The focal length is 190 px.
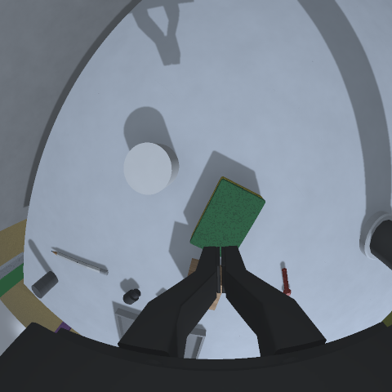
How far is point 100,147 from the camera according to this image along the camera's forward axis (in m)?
0.256

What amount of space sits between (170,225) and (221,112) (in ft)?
0.553

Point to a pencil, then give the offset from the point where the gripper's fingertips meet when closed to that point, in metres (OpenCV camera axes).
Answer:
(81, 263), offset (-0.230, 0.085, 0.191)

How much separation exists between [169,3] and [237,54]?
15.0 cm

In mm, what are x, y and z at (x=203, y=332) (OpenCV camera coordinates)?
(7, 263, 307)

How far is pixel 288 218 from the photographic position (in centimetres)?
24.7

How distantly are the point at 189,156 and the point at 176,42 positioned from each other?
0.551 feet

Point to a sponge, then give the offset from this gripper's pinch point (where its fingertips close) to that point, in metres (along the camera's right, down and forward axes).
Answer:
(227, 215), offset (0.023, -0.015, 0.116)

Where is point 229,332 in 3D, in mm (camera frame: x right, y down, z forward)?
(59, 270, 312)

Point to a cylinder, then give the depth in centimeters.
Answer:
(150, 167), 21.3 centimeters

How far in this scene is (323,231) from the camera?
9.65 inches

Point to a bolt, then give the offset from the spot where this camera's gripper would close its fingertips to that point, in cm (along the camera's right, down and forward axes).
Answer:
(286,282), offset (12.6, 9.9, 14.8)

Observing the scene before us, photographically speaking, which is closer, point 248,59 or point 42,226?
point 248,59

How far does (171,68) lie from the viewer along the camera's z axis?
0.721ft

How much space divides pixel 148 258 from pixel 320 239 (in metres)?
0.272

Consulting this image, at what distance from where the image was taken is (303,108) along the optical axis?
21.1cm

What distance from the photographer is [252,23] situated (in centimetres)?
18.9

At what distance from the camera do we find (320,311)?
0.923ft

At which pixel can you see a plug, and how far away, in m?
[132,296], 0.292 m

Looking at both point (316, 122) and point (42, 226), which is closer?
point (316, 122)

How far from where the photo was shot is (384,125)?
19.1 cm
